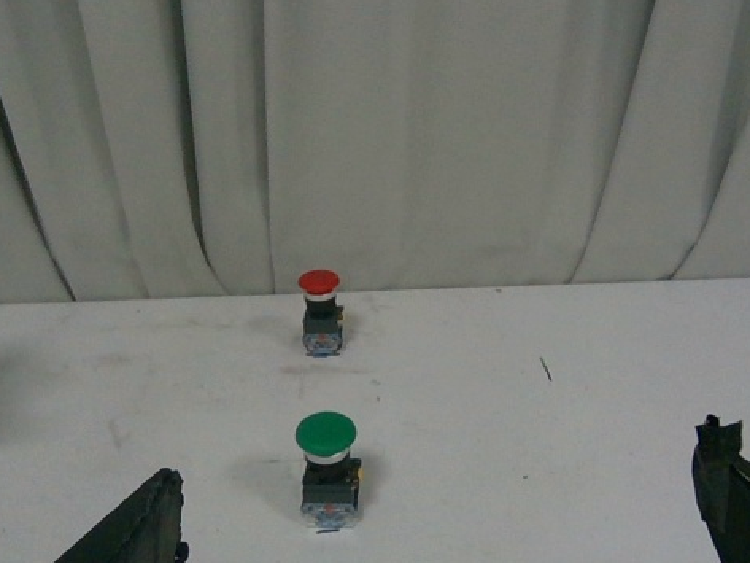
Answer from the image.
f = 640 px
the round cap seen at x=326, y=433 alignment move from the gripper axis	Left 3 cm; down 19 cm.
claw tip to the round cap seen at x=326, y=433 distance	30 cm.
